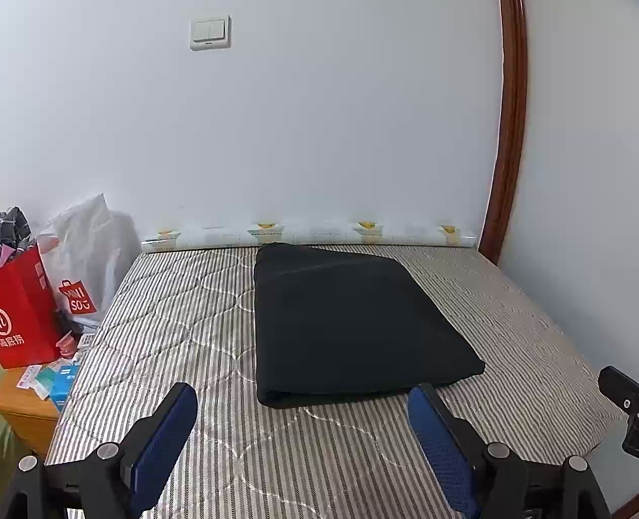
what depth is the folded black garment at pixel [348, 323] at
(Unit: centimeters)
If something is missing from the image, reply None.
=> 37.5 centimeters or so.
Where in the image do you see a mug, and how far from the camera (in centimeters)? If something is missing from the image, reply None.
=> None
